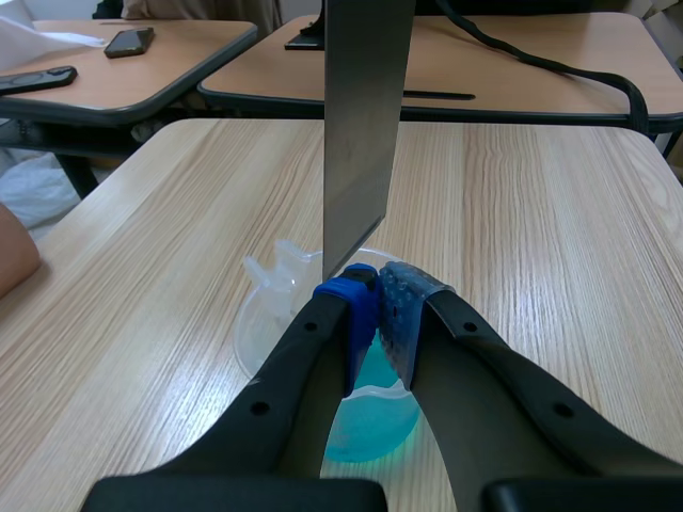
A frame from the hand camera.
- The spot at pixel x=631, y=230 and the spot at pixel x=301, y=261: which is further from the camera?
- The spot at pixel x=631, y=230, by depth.
- Estimate the distance that separates the spot at pixel x=564, y=405 and the spot at pixel x=631, y=230. I need it in millimetres.
- Around 361 millimetres.
- Work out how far the spot at pixel x=229, y=250 is from the camera's viewpoint. I need it in millimetres.
- 377 millimetres from the camera.
- what depth is the spot at pixel x=242, y=248 at
I need it in millimetres.
- Close to 378 millimetres.
- I'm trying to figure out if the spot at pixel x=592, y=405 or the spot at pixel x=564, y=405 is closer to the camera. Which?
- It's the spot at pixel x=564, y=405.
- Please determine how far apart the spot at pixel x=592, y=405 and the spot at pixel x=229, y=250 are. I need it in millimetres.
- Best guess: 299 millimetres.
- Let me know whether the spot at pixel x=413, y=356 is farther from the camera than 210 millimetres. Answer yes or no.
- no
